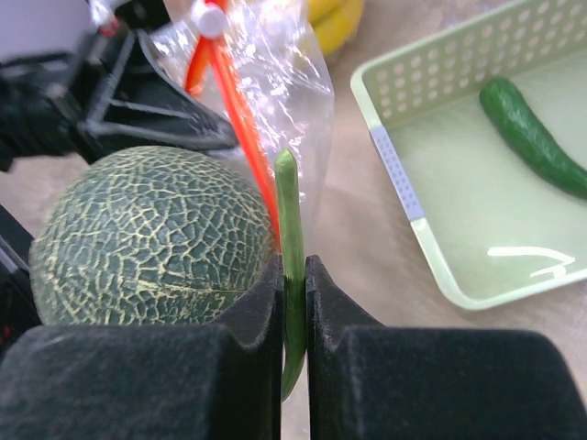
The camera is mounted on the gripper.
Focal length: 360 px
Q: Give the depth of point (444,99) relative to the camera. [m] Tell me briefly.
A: It's about 0.342 meters away.
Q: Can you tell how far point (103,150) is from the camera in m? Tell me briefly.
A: It's 0.209 meters away.
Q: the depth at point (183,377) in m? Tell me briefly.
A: Its depth is about 0.032 meters.
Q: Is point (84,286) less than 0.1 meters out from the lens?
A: no
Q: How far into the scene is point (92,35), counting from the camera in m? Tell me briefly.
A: 0.233 meters, roughly.
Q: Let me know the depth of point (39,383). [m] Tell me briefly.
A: Maybe 0.032 meters.
